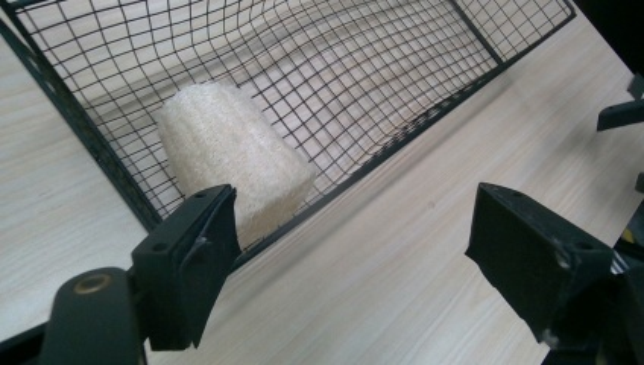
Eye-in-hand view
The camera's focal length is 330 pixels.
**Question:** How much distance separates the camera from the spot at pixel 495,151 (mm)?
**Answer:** It's 313 millimetres away.

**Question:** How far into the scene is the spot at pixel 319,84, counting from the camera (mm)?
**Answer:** Around 269 millimetres.

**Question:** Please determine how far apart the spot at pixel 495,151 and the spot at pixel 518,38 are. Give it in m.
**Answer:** It comes to 0.16 metres.

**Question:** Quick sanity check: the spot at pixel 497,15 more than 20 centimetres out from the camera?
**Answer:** yes

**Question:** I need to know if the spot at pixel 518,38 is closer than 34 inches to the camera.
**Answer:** yes

